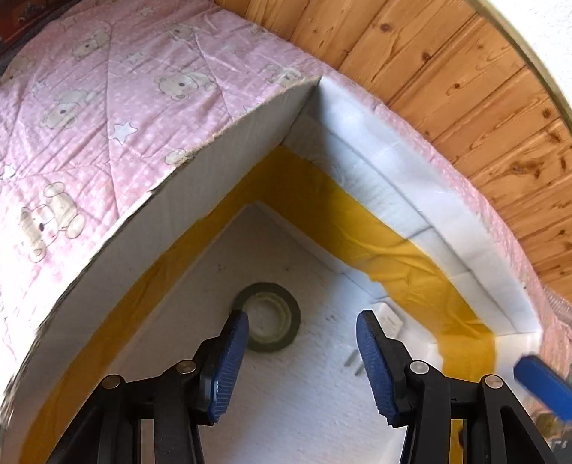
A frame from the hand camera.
Can you see whether the point at (494, 209) or the point at (286, 337) is farther from the camera?
The farther one is the point at (494, 209).
Can you see whether the point at (161, 156) or the point at (306, 63) is farther from the camera?
The farther one is the point at (306, 63).
Can you see whether the point at (202, 129) or the point at (365, 97) is farther from the camera?
The farther one is the point at (365, 97).
Distance between the point at (494, 209) and the point at (365, 97) please
Around 30.3 cm, point to point.
what is distance of the point at (481, 101) to the camera
25.7 cm, roughly.
Can you estimate how far the point at (306, 63) is from the point at (161, 156)?
Estimated: 23.9 cm.
distance from the point at (481, 101) to the point at (286, 337)?
That's roughly 38.0 cm.
